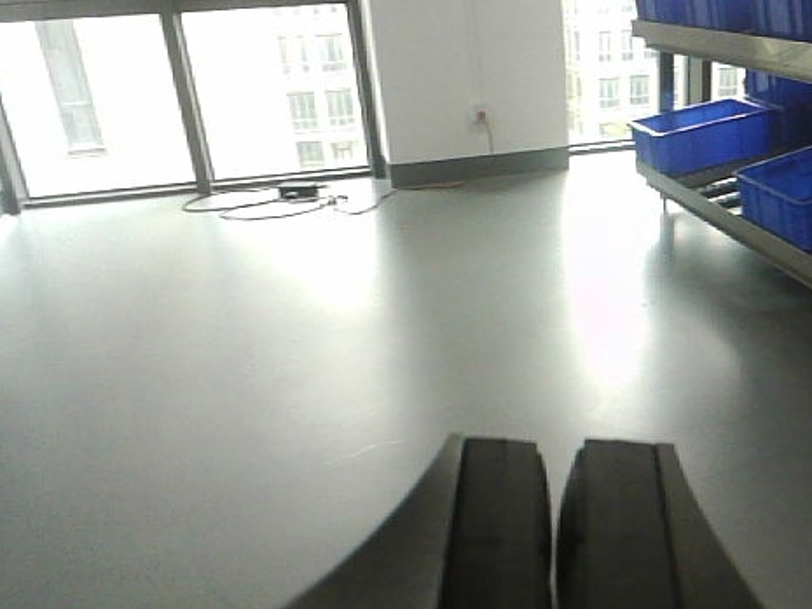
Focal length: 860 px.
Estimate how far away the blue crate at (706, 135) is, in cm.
274.6
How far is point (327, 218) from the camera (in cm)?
351.4
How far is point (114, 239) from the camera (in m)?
3.40
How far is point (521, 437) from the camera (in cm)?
190.4
